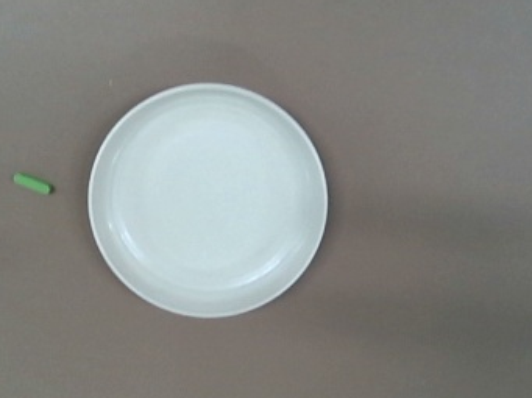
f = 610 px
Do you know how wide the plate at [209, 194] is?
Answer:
198 millimetres
